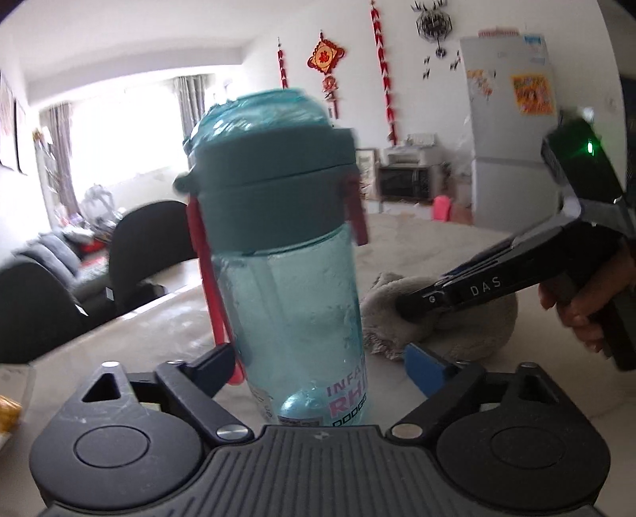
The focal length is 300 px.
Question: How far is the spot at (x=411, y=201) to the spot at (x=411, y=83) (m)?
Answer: 1.00 metres

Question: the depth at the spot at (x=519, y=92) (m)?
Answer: 1.11 metres

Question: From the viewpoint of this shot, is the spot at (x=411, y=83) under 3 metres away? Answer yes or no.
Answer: yes

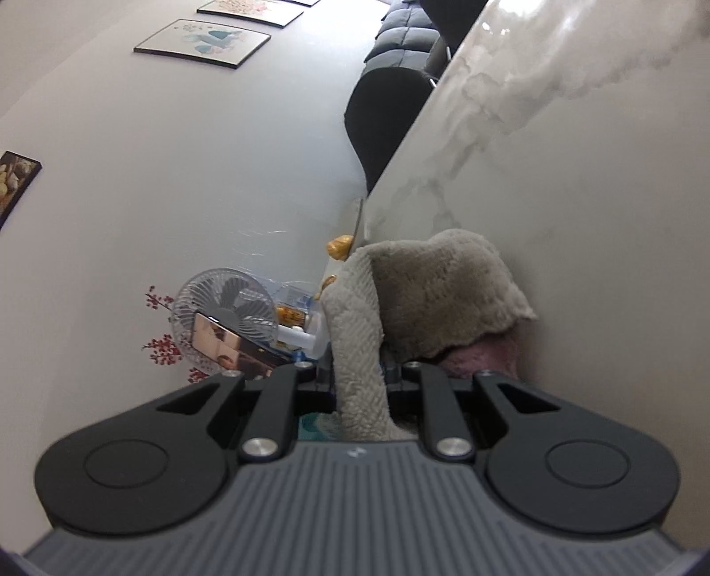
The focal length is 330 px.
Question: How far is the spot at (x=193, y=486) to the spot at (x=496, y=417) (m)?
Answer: 0.06 metres

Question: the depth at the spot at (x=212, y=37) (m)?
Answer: 1.40 metres

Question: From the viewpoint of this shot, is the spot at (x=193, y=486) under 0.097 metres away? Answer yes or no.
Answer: yes

